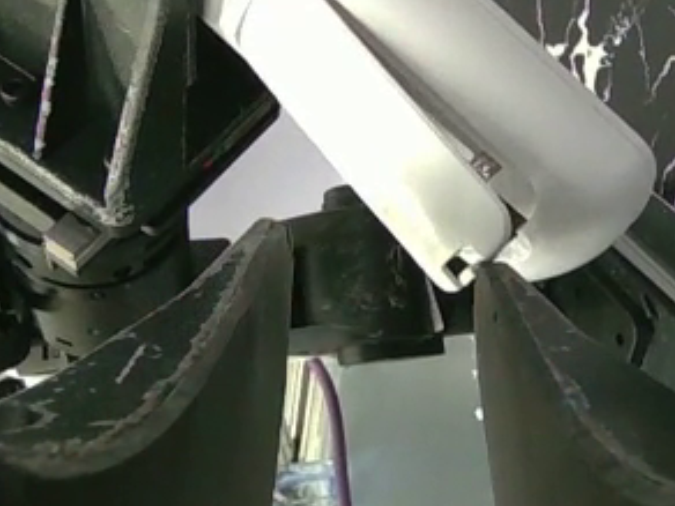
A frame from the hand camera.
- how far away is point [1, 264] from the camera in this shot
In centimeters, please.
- ~28.8 centimeters
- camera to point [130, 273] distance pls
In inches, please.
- ~10.8 inches
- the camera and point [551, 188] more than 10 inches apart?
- nope
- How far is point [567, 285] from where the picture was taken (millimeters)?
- ~474 millimeters
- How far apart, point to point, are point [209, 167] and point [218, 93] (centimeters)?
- ~1.7 centimeters
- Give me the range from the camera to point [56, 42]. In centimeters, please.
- ~17.6 centimeters
